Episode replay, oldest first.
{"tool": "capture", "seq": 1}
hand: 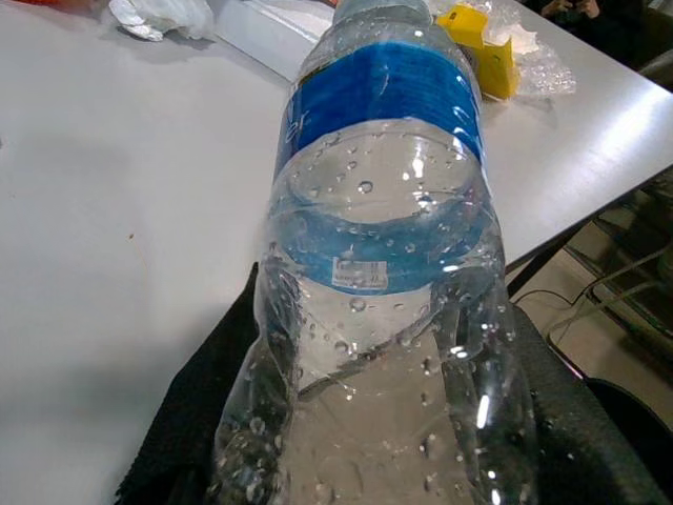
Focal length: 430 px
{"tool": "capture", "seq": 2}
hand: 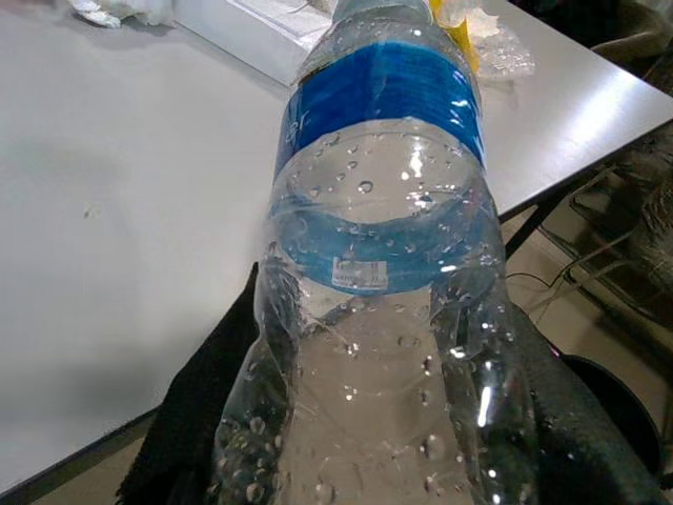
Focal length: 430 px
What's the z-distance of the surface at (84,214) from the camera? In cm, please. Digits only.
17.6
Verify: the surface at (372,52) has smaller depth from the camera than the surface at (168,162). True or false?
True.
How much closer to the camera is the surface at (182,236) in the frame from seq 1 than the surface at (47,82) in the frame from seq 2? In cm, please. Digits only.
4.5
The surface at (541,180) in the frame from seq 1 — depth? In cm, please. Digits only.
33.3
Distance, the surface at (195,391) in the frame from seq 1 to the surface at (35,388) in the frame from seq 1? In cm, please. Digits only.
8.8
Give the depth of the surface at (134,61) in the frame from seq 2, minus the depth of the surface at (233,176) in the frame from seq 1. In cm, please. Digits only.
5.0
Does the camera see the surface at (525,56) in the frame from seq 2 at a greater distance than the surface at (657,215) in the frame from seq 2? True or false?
False.
